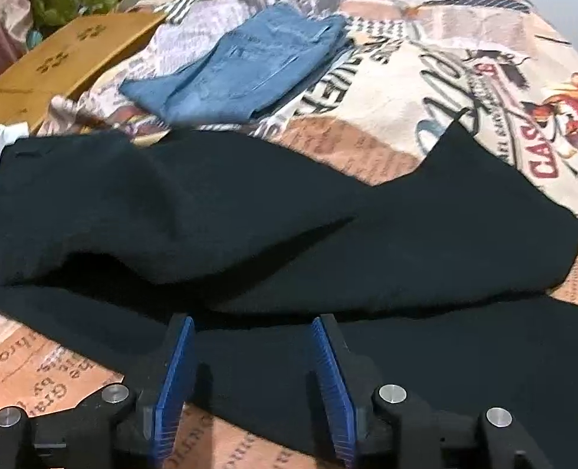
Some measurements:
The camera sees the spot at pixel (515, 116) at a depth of 13.5 inches.
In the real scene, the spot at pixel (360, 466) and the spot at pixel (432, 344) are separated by 4.6 inches, point to point.
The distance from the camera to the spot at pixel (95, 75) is 22.4 inches.
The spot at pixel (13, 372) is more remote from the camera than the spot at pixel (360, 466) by 2.5 inches.
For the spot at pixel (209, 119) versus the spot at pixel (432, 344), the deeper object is the spot at pixel (209, 119).
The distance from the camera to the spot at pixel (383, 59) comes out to 15.2 inches.
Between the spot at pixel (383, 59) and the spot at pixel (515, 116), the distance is 6.6 inches.
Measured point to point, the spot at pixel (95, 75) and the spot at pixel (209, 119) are 14.4 inches apart.
